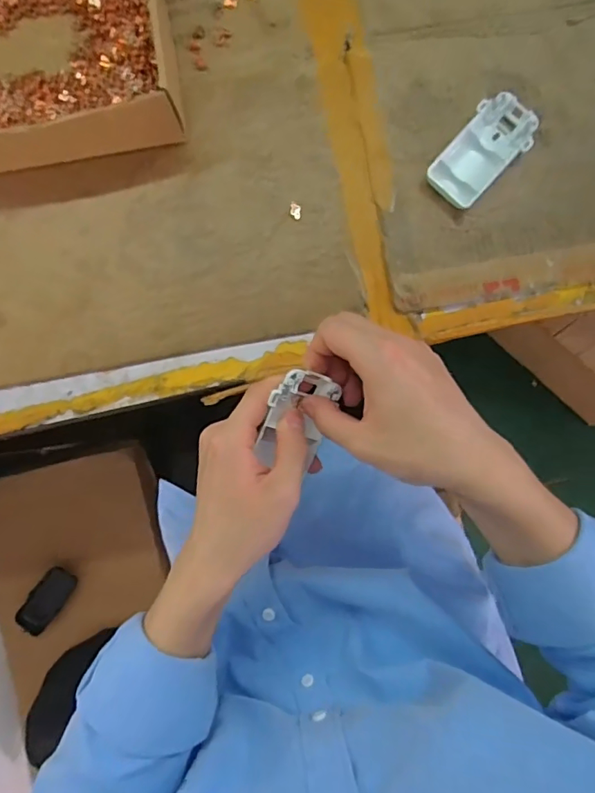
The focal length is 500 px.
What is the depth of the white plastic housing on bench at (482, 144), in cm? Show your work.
Opposite edges: (524, 106), (443, 198)
Actual span: about 10.1 cm
Apparent span = sqrt((524 - 443)^2 + (198 - 106)^2) = 123 px
Depth = focal length * actual span / apparent span = 500 * 10.1 / 123 = 41.1 cm
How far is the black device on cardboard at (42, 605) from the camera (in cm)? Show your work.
Opposite edges: (70, 570), (23, 631)
Actual span: about 12.5 cm
Apparent span = sqrt((70 - 23)^2 + (631 - 570)^2) = 77 px
Depth = focal length * actual span / apparent span = 500 * 12.5 / 77 = 81.2 cm
